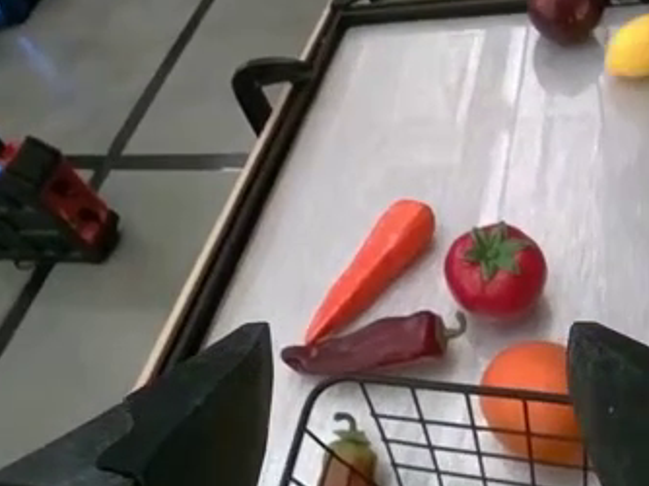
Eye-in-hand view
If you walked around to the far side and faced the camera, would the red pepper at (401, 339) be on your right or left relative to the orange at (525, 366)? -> Right.
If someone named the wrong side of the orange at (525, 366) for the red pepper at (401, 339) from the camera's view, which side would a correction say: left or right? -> Left.
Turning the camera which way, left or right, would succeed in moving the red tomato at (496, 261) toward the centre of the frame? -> Right.
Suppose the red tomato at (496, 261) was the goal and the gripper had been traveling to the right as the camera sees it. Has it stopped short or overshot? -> Stopped short.
